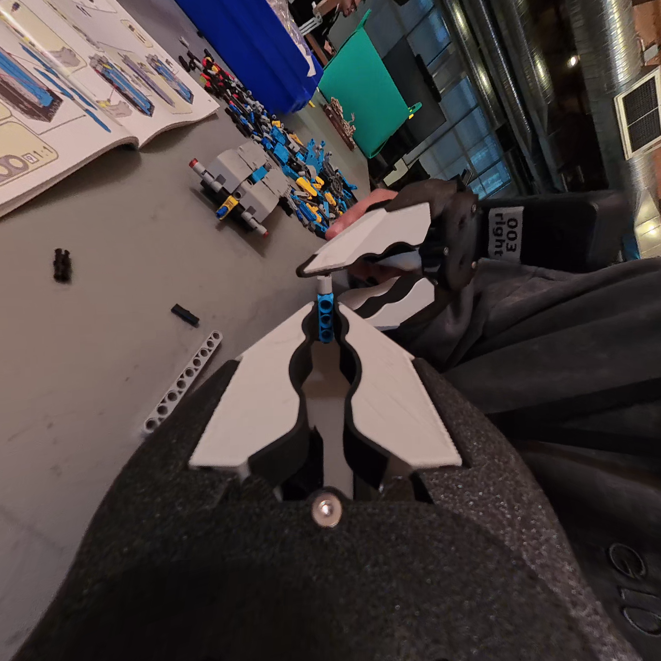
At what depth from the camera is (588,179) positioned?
4.231m

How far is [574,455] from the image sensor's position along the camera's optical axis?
25.5cm

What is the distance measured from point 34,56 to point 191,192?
9.9 cm

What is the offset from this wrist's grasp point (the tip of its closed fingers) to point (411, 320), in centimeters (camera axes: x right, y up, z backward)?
(5.8, -0.7, -4.8)

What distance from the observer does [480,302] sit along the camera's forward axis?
1.331 ft

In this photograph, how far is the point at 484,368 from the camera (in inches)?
13.76

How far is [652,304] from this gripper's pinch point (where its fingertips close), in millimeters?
322

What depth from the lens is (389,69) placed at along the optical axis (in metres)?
4.672

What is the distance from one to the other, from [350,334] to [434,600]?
0.077 m

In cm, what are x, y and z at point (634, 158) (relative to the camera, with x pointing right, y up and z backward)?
(326.7, 184.4, -297.9)

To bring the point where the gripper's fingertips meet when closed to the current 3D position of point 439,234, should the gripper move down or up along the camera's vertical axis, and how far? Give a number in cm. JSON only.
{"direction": "up", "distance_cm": 5.4}

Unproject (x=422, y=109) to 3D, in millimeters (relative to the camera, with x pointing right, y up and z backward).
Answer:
(1544, 3694, -4631)

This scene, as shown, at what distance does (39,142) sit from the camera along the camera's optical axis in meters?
0.141

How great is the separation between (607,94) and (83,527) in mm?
4592

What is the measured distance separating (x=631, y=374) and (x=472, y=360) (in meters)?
0.149

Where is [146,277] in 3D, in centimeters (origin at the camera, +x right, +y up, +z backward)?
(-11.0, 3.1, -16.6)

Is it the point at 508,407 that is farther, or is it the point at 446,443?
the point at 508,407

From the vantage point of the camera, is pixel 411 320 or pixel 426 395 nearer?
pixel 426 395

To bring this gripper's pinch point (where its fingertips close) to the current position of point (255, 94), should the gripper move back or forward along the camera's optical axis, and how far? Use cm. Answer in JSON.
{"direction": "forward", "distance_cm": 31.7}

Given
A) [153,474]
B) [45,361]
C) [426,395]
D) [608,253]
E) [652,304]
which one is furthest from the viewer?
[652,304]

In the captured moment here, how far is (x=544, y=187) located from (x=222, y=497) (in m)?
6.546

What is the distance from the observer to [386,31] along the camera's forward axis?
4742mm

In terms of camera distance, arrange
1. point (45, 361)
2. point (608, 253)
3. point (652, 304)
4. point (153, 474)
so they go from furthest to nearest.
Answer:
point (652, 304), point (608, 253), point (45, 361), point (153, 474)

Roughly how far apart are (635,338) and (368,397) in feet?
1.067

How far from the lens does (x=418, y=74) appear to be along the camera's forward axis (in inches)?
178.81

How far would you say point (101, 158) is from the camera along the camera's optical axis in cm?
18.1

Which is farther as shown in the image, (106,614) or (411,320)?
(411,320)
